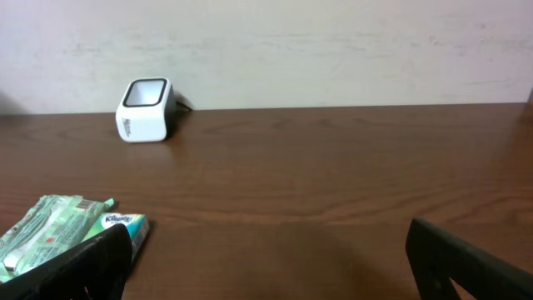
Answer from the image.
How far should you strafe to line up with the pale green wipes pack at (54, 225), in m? left 0.224 m
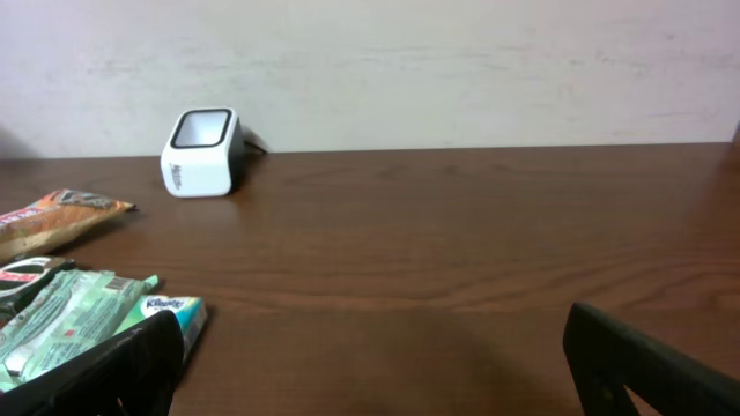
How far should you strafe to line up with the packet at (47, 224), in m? left 0.325 m
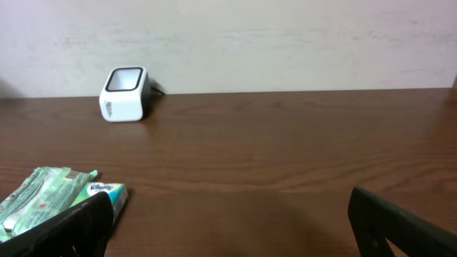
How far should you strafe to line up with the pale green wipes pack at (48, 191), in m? left 0.223 m
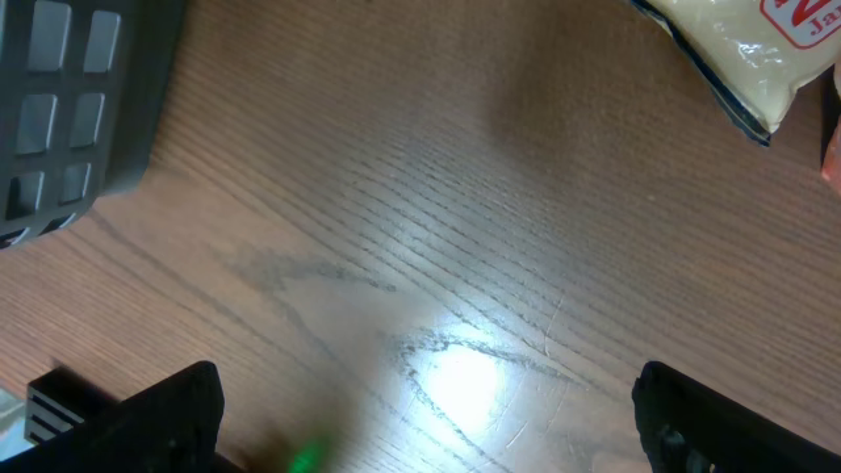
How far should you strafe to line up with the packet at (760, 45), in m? right 0.105 m
